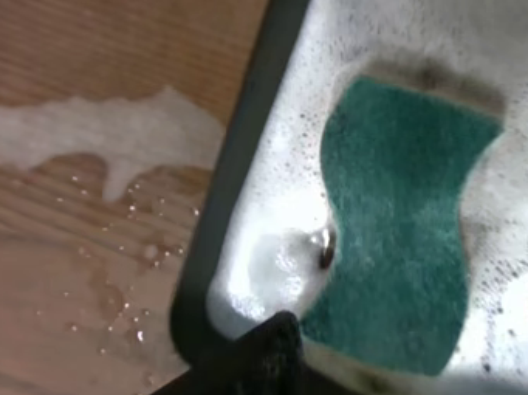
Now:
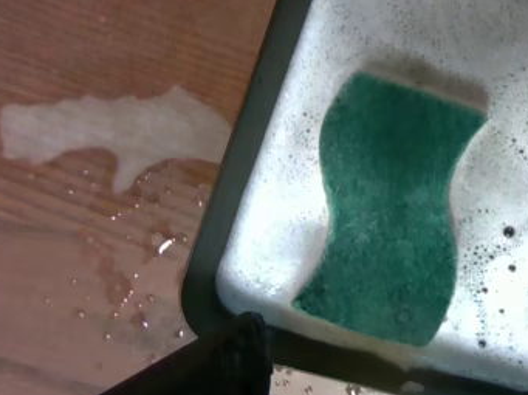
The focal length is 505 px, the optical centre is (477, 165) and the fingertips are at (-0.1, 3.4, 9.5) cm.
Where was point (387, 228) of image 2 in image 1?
[393, 249]
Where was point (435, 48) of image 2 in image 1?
[455, 38]
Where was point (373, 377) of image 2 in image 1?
out of view
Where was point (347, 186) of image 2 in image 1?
[350, 202]
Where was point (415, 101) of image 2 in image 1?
[423, 108]
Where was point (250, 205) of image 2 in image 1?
[242, 219]
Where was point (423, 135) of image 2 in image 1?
[432, 146]
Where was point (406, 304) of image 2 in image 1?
[416, 330]
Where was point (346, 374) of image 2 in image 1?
out of view
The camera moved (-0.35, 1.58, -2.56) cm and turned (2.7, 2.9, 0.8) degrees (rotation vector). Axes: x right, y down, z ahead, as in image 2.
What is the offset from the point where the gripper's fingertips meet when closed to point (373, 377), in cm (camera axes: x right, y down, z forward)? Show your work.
In image 1: out of view, so can't triangulate
Depth by eye ~ 23.3 cm
Right of the camera = (x - centre x) * depth / focal length = (373 - 477) * 23.3 / 505 = -4.8 cm
Down from the camera = (y - centre y) * depth / focal length = (377 - 165) * 23.3 / 505 = 9.8 cm
From the fingertips = (right, down, depth) - fingertips = (-4.8, 9.8, 23.3) - (-0.1, 3.4, 9.5) = (-4.7, 6.4, 13.8) cm
Between the fingers? no
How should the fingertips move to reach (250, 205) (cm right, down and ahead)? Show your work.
In image 1: (242, 219)
Lens distortion: small
With the camera's turn undone = (242, 219) rotated by (-2.7, -2.9, -0.8) degrees = (209, 248)
Shift in y = 248 - 205 = 43 px
Pixels from centre = 248 - 165 = 83 px
Depth = (focal length * move down - pixels from centre * move ahead) / shift = (505 * 1.58 - 83 * (-2.56)) / 43 = (797.9 - (-212.48)) / 43 = 1010.38 / 43 = 23.5 cm
Right of the camera = (x - centre x) * depth / focal length = (250 - 477) * 23.5 / 505 = -10.6 cm
Down from the camera = (y - centre y) * depth / focal length = (205 - 165) * 23.5 / 505 = 1.9 cm
From the fingertips = (right, down, depth) - fingertips = (-10.6, 1.9, 23.5) - (-0.1, 3.4, 9.5) = (-10.5, -1.5, 14.0) cm
Between the fingers? no
